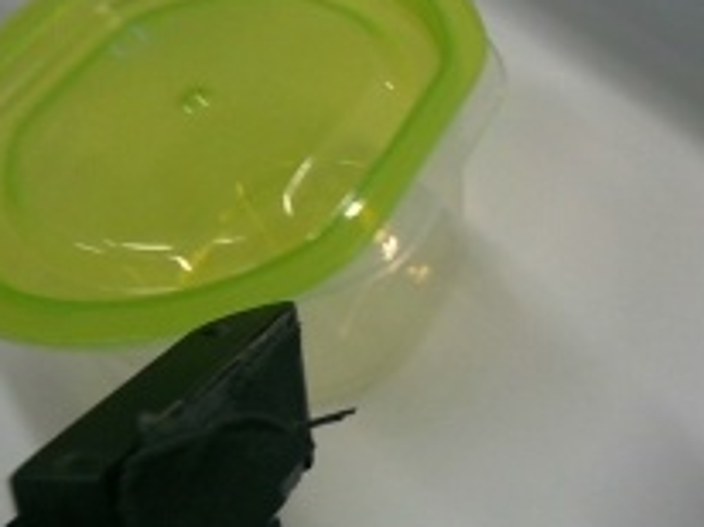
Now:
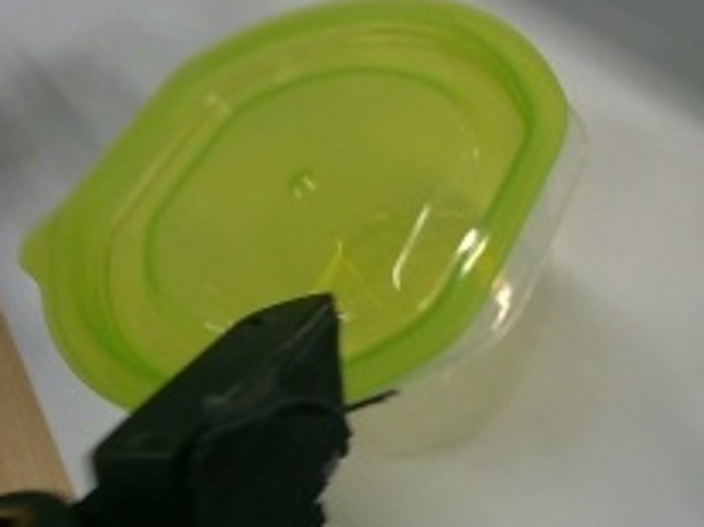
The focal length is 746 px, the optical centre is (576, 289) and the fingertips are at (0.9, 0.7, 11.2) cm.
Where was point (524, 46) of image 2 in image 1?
out of view
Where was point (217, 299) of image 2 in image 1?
[86, 216]
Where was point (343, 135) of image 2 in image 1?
[241, 51]
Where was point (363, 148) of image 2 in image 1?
[263, 67]
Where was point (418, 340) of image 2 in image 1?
[304, 264]
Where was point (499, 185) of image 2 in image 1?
[405, 117]
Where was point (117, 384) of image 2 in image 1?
out of view
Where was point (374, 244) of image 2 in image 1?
[267, 169]
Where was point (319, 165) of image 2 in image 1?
[215, 84]
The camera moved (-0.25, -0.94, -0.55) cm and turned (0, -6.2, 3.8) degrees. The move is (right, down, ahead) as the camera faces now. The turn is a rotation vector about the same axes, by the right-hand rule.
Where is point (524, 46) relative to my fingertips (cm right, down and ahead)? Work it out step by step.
In image 1: out of view, so can't triangulate
Estimated depth ≈ 15.7 cm
Right of the camera = (x − centre x) × depth / focal length = (524 − 576) × 15.7 / 746 = -1.1 cm
Down from the camera = (y − centre y) × depth / focal length = (46 − 289) × 15.7 / 746 = -5.1 cm
From the fingertips = (right, down, depth) − fingertips = (-1.1, -5.1, 15.7) − (0.9, 0.7, 11.2) = (-2.0, -5.8, 4.5) cm
Between the fingers? no
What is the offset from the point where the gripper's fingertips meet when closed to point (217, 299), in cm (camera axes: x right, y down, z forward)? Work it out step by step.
In image 1: (86, 216)
Lens distortion: small
Corrected for the turn = (86, 216) rotated by (0, 6.2, -3.8) degrees = (191, 249)
Parallax in y = 249 − 299 = -50 px
Pixels from centre = 249 − 289 = -40 px
Depth = (focal length × move down − pixels from centre × move ahead) / parallax = (746 × (-0.94) − (-40) × (-0.55)) / (-50) = (-701.24 − 22) / (-50) = -723.24 / (-50) = 14.5 cm
Right of the camera = (x − centre x) × depth / focal length = (217 − 576) × 14.5 / 746 = -7.0 cm
Down from the camera = (y − centre y) × depth / focal length = (299 − 289) × 14.5 / 746 = 0.2 cm
From the fingertips = (right, down, depth) − fingertips = (-7.0, 0.2, 14.5) − (0.9, 0.7, 11.2) = (-7.9, -0.5, 3.3) cm
Between the fingers? no
